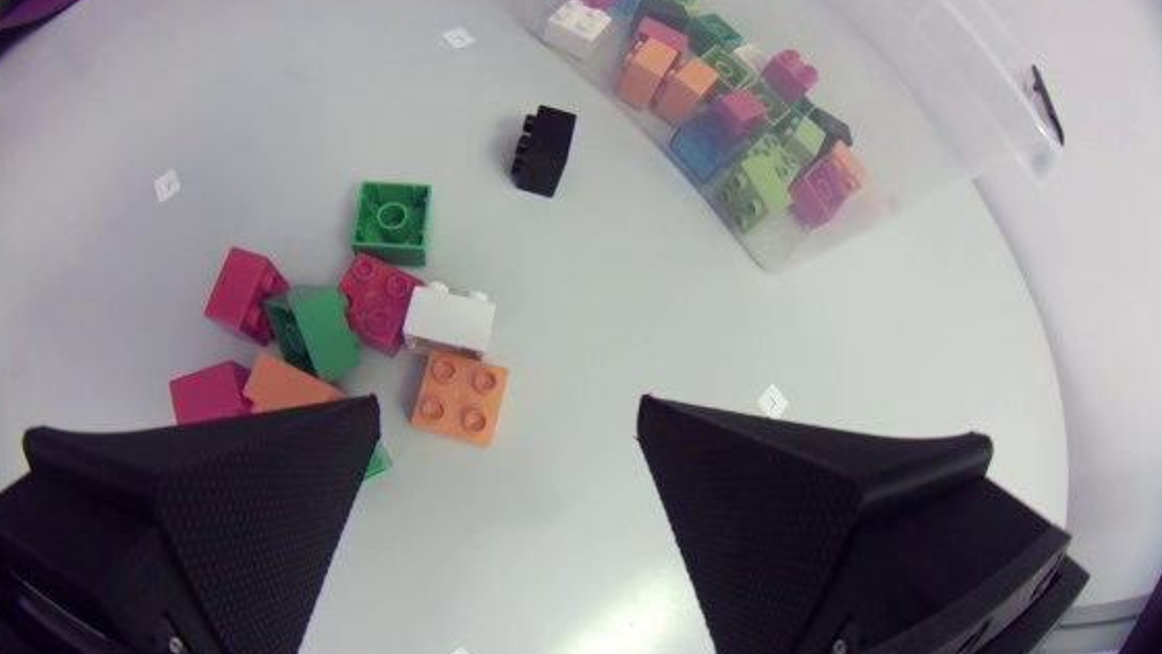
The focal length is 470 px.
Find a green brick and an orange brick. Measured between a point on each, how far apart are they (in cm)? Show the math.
Green brick: at (389, 237), depth: about 20.0 cm
Orange brick: at (457, 405), depth: about 17.3 cm
Offset in the image plane: about 7.4 cm
Depth offset = 20.0 - 17.3 = 2.7 cm
Total distance = sqrt(offset in the image plane^2 + depth offset^2) = sqrt(7.4^2 + 2.7^2) = 7.9 cm
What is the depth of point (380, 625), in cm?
15.3
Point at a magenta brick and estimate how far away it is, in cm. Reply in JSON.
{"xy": [250, 281], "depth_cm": 16.7}
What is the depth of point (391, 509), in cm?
17.3
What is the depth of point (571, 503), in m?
0.184
